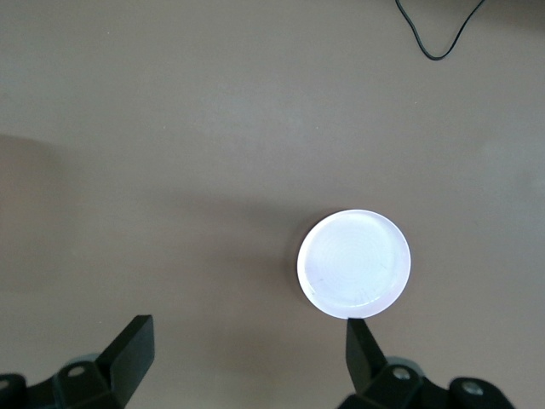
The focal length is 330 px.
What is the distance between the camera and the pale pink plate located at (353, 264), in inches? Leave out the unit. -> 21.7
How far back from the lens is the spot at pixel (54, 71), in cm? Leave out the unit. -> 50.7
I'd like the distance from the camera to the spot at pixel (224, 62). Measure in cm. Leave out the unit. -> 50.8
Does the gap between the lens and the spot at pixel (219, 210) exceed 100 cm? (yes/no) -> No.
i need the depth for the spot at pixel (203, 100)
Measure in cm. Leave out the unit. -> 51.6
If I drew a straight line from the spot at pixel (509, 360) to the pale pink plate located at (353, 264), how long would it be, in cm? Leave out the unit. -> 34.2
